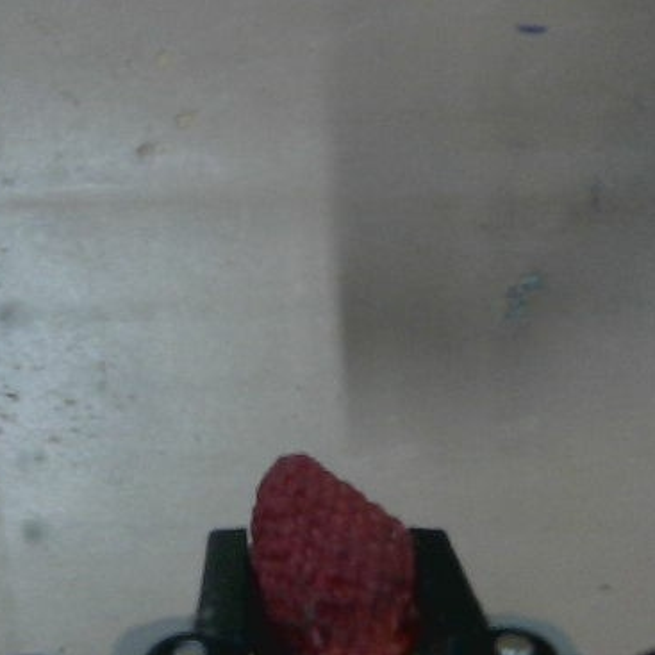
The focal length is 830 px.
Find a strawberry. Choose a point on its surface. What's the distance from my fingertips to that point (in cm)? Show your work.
Where the fingertips would meet: pixel (327, 584), depth: about 16.0 cm
Strawberry: pixel (331, 555), depth: about 13.3 cm
Forward = object depth - fingertip depth = 13.3 - 16.0 = -2.7 cm
Right of the fingertips: about -0.2 cm
Down from the fingertips: about -1.4 cm
Straight-line distance = sqrt(forward^2 + right^2 + down^2) = sqrt((-2.7)^2 + (-0.2)^2 + (-1.4)^2) = 3.0 cm
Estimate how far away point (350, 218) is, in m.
0.19
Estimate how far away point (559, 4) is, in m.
0.18
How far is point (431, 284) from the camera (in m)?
0.20
